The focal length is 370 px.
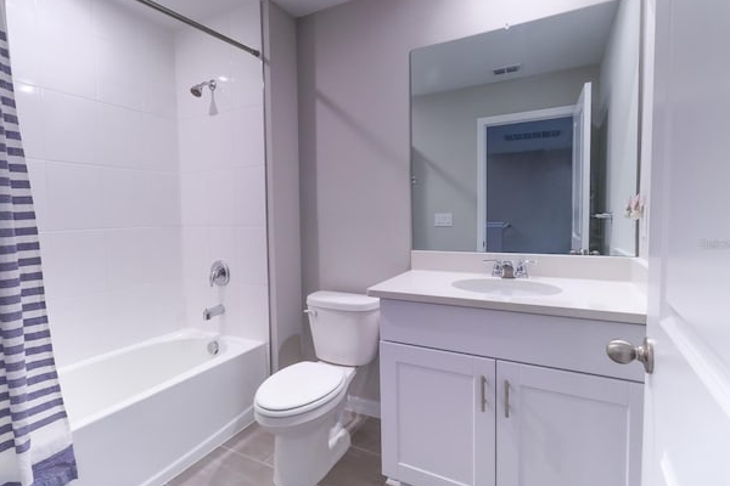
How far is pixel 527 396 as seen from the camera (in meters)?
1.23

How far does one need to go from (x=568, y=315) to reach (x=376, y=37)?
5.49 feet

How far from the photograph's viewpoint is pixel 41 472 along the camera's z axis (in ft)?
3.42

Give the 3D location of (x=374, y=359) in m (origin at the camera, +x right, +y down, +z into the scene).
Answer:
(0.05, 0.63, 2.04)

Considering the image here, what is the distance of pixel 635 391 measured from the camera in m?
1.08

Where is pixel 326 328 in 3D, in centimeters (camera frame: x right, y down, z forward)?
(-20, 45, 194)

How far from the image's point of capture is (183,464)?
5.61ft

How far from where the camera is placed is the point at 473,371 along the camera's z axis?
130 cm

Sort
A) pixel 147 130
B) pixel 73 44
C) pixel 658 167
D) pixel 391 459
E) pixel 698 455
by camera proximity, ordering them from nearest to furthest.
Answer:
pixel 698 455 < pixel 658 167 < pixel 391 459 < pixel 73 44 < pixel 147 130

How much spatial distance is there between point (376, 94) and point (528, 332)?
144cm

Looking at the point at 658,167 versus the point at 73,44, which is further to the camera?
the point at 73,44

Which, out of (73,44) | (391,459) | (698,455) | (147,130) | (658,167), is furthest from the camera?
(147,130)

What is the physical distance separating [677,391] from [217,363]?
188cm

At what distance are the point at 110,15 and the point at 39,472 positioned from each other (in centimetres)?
223

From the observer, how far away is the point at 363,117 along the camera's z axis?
207 centimetres

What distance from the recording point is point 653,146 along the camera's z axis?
0.71 meters

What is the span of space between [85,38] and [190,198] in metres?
0.98

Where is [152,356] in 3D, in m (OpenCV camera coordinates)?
(-1.27, 0.68, 2.20)

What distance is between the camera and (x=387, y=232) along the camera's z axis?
2.04m

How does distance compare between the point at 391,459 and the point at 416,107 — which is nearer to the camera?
the point at 391,459

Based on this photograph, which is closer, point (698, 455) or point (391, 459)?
point (698, 455)

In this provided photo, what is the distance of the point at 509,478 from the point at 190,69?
272cm

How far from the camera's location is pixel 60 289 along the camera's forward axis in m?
1.83
